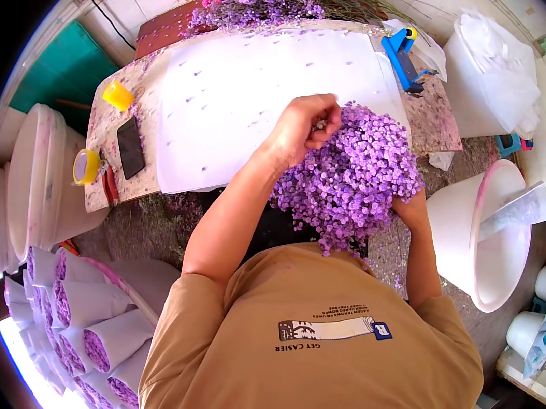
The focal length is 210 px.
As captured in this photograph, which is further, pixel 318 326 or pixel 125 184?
pixel 125 184

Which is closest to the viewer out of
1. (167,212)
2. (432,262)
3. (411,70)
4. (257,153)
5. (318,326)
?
(318,326)

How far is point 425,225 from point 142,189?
25.38 inches

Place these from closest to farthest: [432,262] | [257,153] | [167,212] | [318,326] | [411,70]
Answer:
1. [318,326]
2. [257,153]
3. [432,262]
4. [411,70]
5. [167,212]

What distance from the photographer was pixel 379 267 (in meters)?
1.076

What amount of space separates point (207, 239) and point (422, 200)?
371 mm

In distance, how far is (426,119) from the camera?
1.487 feet

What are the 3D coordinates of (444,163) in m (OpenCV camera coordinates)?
(1.126, -0.295, 1.034)

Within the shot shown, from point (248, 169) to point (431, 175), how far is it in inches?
53.28

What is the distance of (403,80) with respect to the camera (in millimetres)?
439

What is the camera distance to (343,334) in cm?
20.0

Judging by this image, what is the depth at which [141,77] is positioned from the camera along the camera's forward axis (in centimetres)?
47.8

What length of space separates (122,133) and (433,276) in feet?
7.198

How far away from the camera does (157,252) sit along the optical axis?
109.2 centimetres

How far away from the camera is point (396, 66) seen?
0.444m

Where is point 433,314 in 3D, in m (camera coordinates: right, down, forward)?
(0.274, 0.194, 0.248)

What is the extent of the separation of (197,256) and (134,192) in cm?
32.1

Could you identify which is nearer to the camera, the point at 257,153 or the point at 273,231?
the point at 257,153

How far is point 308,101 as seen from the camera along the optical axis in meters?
0.231

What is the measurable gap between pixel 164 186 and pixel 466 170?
1.886 meters

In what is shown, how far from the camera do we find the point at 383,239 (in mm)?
1067

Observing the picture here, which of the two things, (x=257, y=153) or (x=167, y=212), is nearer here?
(x=257, y=153)

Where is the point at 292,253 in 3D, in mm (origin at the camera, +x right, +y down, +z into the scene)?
(34, 90, 373)
